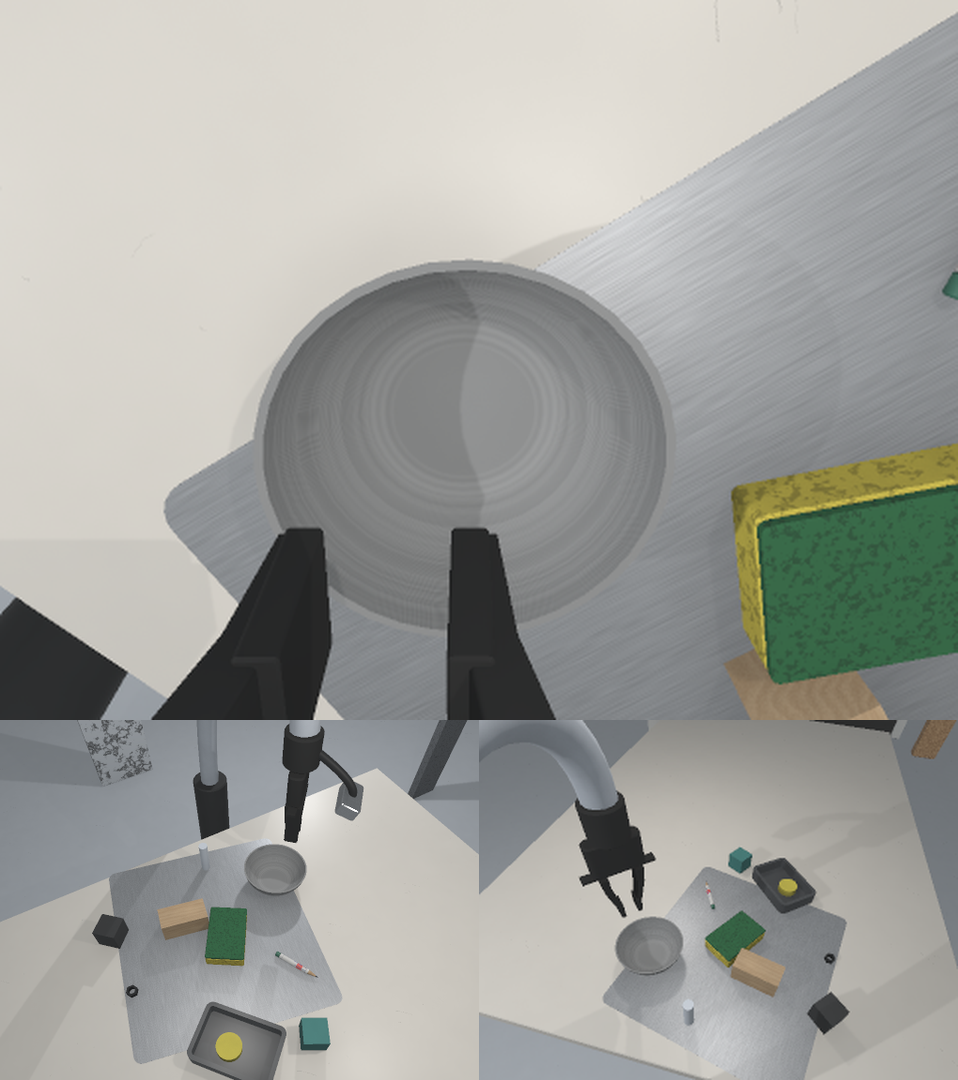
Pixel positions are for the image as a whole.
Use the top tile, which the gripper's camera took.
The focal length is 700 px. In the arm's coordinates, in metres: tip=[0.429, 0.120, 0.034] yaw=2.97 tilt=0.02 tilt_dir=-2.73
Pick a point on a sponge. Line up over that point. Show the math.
Sponge: at (886, 559)
Going straight down, the gripper lands at: (421, 350)
Error right in the picture ≈ 0.169 m
Error up in the picture ≈ -0.071 m
Picture right, in the arm's axes = (cos(yaw), sin(yaw)) = (cos(2.97), sin(2.97)) = (-0.985, 0.171)
Picture up, in the arm's axes = (-sin(yaw), cos(yaw)) = (-0.171, -0.985)
Move = error right × picture right + error up × picture up = 0.169 × (-0.985, 0.171) + (-0.071) × (-0.171, -0.985) = (-0.154, 0.099) m
New position = tip + move = (0.429, 0.120) + (-0.154, 0.099) = (0.275, 0.219) m
Distance to move = √((-0.154)² + 0.099²) = 0.183 m
Lined up already (within 0.02 m)? 0.183 ≥ 0.02, so no
